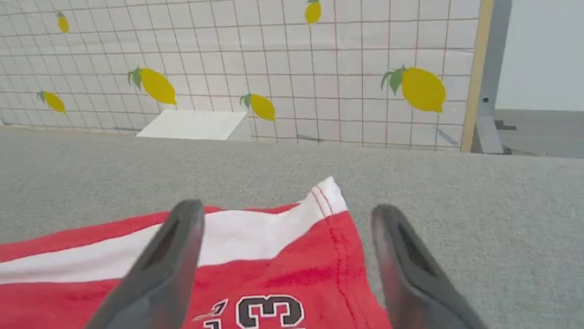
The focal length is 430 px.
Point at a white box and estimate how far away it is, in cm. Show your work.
Position in the image: (191, 123)
Endpoints: (148, 124), (250, 126)
Size in pixels = sqrt((250 - 148)^2 + (126 - 124)^2) = 102 px
Real size ≈ 23.6 cm
Depth = focal length * real size / size in pixels = 430 * 23.6 / 102 = 99.5 cm
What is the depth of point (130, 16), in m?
0.898
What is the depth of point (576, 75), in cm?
84.7
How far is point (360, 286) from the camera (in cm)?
21.9
